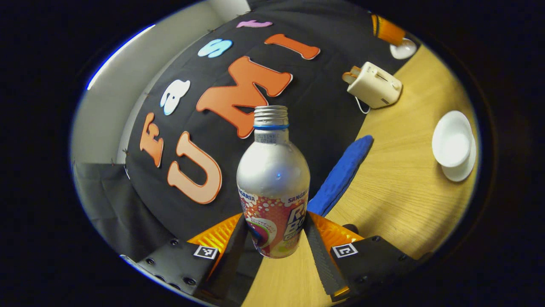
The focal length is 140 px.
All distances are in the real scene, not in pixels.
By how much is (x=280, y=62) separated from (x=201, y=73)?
1.469 feet

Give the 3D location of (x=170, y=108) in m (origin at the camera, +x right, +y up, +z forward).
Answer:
(-0.578, 0.307, 0.570)

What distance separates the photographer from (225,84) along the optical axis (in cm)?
54.5

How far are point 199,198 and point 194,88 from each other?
25.53 inches

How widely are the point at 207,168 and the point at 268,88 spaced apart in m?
0.479

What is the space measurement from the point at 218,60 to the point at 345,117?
2.513 ft

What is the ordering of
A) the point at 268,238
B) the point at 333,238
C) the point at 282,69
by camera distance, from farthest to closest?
the point at 282,69, the point at 268,238, the point at 333,238

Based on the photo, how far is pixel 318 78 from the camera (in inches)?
20.01

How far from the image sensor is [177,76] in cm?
58.5

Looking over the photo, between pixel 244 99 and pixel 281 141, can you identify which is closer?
pixel 281 141

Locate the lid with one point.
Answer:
(403, 47)

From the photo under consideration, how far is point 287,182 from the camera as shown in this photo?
0.282ft

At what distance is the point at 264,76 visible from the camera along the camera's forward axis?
1.710 feet

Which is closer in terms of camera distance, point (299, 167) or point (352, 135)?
point (299, 167)

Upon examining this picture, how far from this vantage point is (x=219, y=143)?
54.5cm

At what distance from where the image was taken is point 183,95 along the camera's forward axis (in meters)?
0.567

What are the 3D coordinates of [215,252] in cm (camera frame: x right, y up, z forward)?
(-3.5, -6.8, 6.0)

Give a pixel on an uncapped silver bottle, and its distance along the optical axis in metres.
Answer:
(272,179), 0.085 metres

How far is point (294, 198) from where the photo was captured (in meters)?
0.091

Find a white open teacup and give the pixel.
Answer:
(453,143)
